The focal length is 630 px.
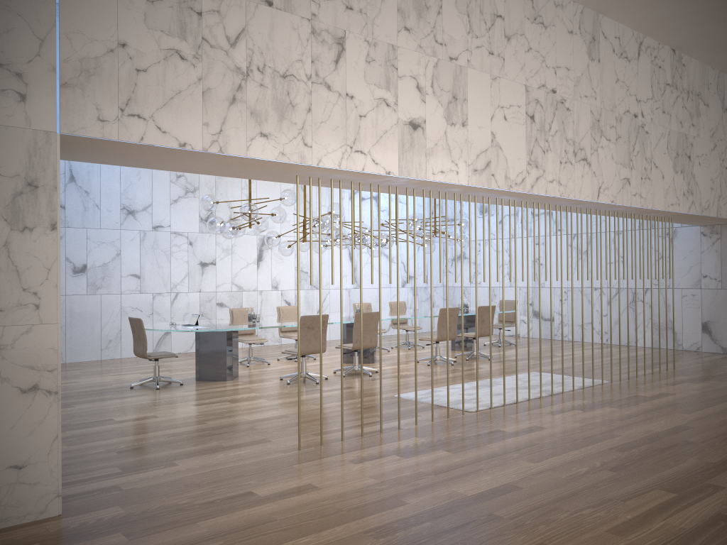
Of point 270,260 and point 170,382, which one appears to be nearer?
point 170,382

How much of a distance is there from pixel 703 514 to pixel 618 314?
10410mm

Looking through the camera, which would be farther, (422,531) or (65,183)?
(65,183)

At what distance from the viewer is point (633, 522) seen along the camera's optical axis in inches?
153

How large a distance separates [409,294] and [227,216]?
5684mm

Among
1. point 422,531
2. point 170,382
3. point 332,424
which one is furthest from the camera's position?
point 170,382

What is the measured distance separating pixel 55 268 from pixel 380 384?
127 inches

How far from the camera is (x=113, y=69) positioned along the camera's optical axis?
4352 millimetres

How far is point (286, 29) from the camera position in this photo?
17.2ft

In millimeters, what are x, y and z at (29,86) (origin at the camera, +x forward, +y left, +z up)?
(4017, 2131, 1184)

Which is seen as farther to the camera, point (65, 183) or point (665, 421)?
point (65, 183)

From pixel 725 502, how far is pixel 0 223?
16.5 feet

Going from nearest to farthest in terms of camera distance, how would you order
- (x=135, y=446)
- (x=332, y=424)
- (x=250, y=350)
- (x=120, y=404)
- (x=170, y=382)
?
(x=135, y=446) → (x=332, y=424) → (x=120, y=404) → (x=170, y=382) → (x=250, y=350)

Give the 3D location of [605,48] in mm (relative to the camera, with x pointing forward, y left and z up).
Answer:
(8421, -3243, 2996)

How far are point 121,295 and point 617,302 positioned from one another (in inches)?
410

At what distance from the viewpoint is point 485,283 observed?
54.8 feet

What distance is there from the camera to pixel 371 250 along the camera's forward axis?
20.2 ft

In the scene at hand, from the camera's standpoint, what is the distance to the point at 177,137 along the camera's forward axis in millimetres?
4639

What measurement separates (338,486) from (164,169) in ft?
10.1

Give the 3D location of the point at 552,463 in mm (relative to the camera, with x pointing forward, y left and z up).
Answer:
(5155, -1549, -1561)

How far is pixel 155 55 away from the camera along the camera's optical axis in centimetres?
454

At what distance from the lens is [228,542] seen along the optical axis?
12.0ft

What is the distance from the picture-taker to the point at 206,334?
30.9 feet
